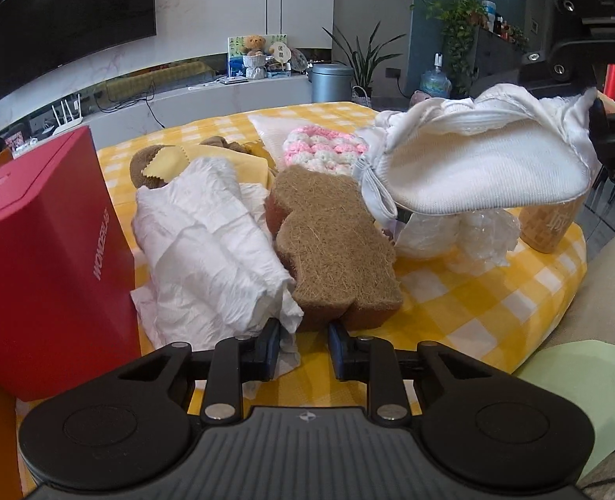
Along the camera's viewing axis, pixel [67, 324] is 9.5 centimetres out.
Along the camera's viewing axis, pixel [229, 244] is 13.1 centimetres out.
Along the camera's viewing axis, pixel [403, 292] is 18.5 centimetres out.
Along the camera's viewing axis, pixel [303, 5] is 137.0 centimetres out.
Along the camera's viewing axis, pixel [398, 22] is 166.7 centimetres out.
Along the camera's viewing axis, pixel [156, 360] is 7.9 centimetres out.
